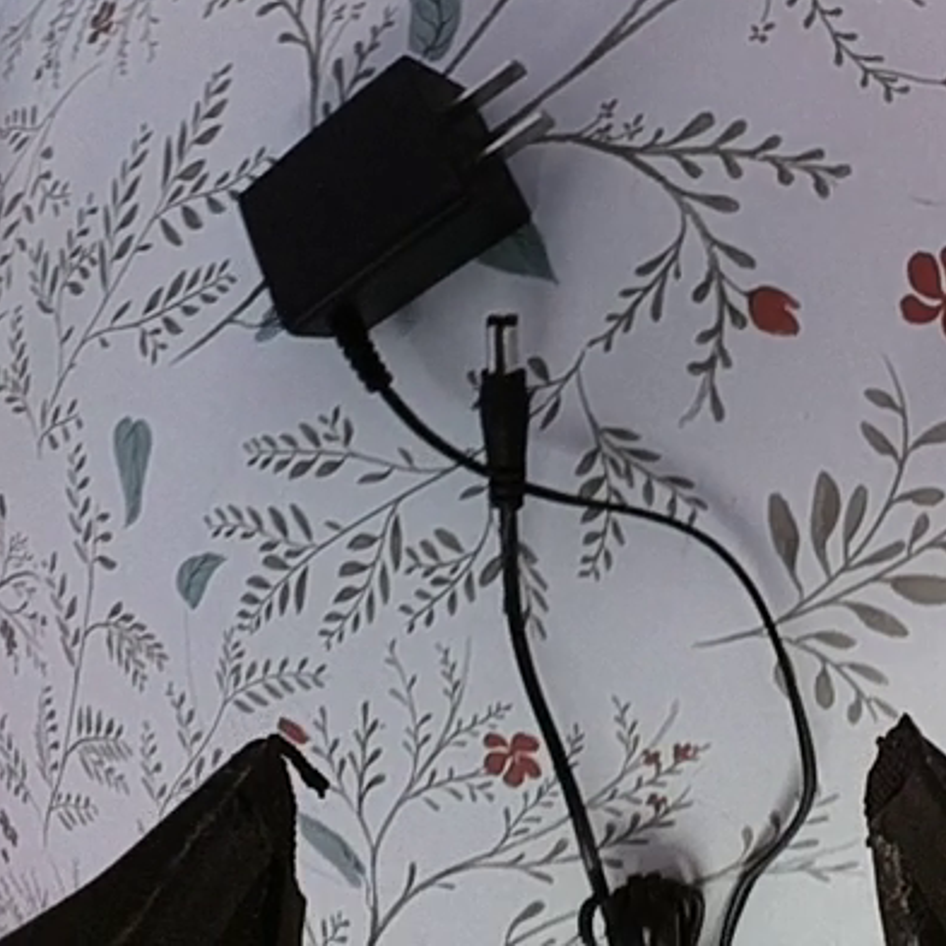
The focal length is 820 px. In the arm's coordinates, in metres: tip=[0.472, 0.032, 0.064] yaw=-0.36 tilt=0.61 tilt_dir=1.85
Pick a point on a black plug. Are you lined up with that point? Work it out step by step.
Black plug: pixel (398, 188)
Spot straight below the gripper: (700, 649)
Offset right in the picture ~ -0.045 m
Offset up in the picture ~ 0.086 m
Picture right, in the arm's axes = (cos(yaw), sin(yaw)) = (cos(-0.36), sin(-0.36)) = (0.936, -0.352)
Picture up, in the arm's axes = (-sin(yaw), cos(yaw)) = (0.352, 0.936)
Move = offset right * picture right + offset up * picture up = -0.045 * (0.936, -0.352) + 0.086 * (0.352, 0.936) = (-0.012, 0.096) m
Target = tip + move = (0.472, 0.032) + (-0.012, 0.096) = (0.460, 0.128) m
Distance to move = sqrt((-0.012)**2 + 0.096**2) = 0.097 m
Lined up (within 0.02 m)? 0.097 >= 0.02, so no
